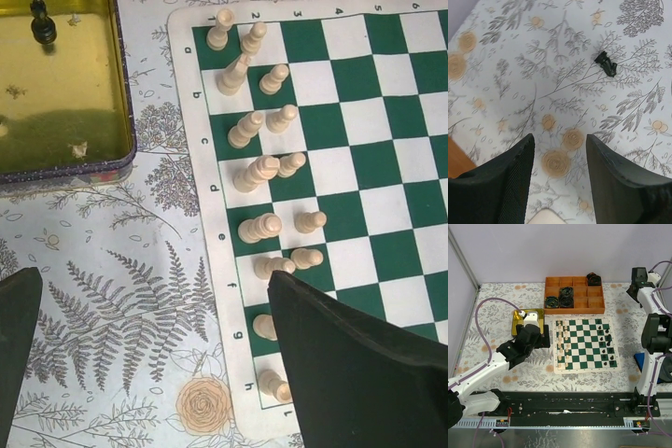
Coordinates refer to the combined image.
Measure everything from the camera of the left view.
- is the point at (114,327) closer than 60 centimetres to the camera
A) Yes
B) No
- A)
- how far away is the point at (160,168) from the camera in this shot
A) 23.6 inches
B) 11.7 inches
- B)
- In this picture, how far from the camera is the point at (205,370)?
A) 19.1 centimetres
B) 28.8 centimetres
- B)
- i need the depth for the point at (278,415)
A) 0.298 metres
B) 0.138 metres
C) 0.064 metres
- A)
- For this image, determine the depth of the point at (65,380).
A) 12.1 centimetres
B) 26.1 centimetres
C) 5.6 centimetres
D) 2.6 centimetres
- B)
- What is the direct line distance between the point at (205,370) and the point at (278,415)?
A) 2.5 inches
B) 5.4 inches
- A)
